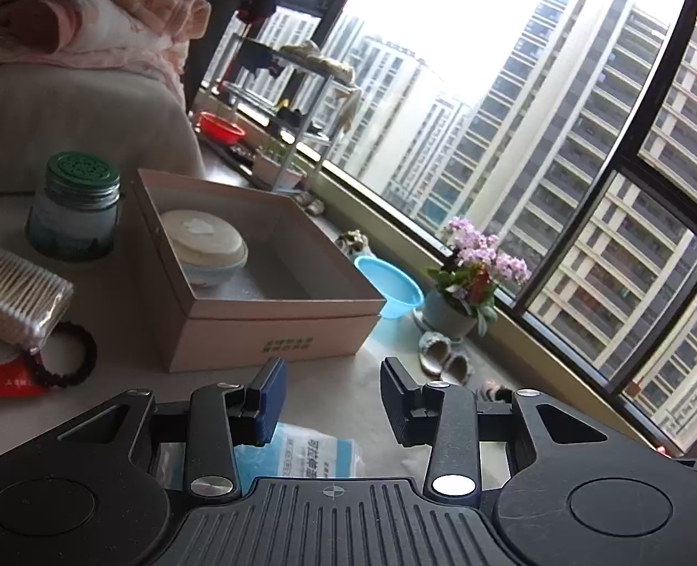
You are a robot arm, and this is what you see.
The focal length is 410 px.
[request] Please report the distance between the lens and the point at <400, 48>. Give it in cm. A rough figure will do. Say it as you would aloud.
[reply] two hundred nineteen centimetres
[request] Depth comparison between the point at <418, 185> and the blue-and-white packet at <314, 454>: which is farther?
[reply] the point at <418, 185>
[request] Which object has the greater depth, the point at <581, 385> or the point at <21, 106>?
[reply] the point at <581, 385>
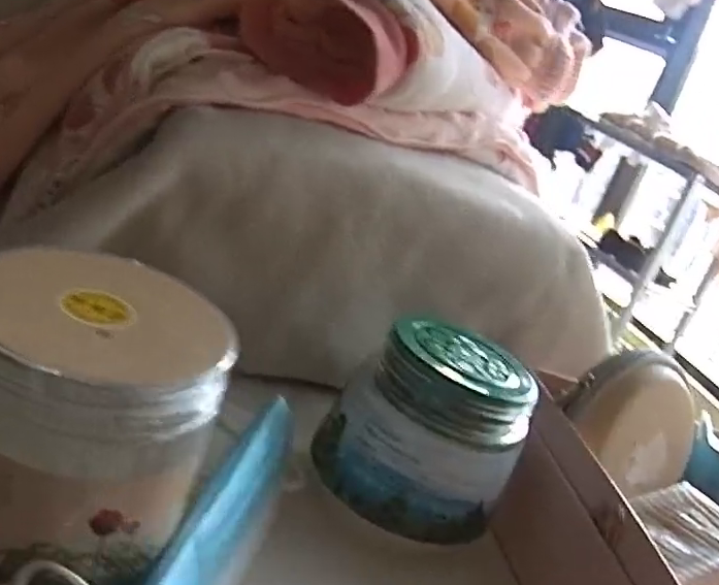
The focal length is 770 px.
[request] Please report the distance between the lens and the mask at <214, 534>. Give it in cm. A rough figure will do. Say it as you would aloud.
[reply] twenty-two centimetres
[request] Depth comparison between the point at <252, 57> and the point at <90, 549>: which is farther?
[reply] the point at <252, 57>
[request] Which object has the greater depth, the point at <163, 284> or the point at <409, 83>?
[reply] the point at <409, 83>
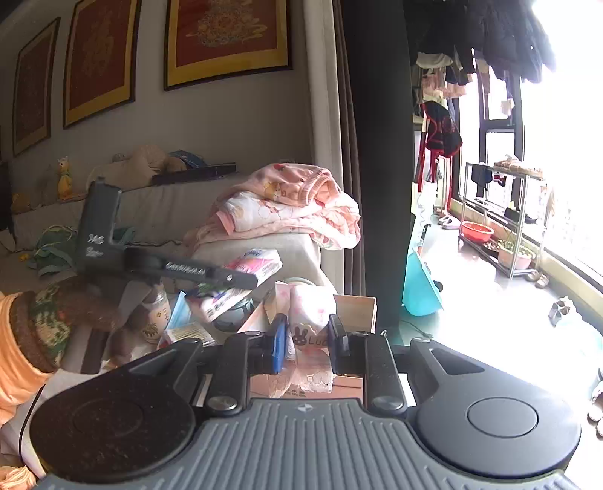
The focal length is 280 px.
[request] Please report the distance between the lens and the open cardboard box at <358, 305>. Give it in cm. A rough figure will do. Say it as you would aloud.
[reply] forty-eight centimetres
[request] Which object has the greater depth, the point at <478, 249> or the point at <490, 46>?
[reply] the point at <478, 249>
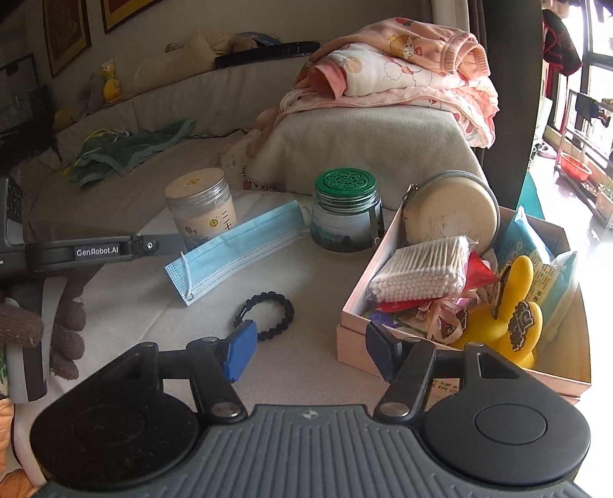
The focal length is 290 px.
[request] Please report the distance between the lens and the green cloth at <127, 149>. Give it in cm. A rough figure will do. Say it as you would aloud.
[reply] eighty-nine centimetres
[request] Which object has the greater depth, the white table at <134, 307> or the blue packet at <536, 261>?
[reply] the white table
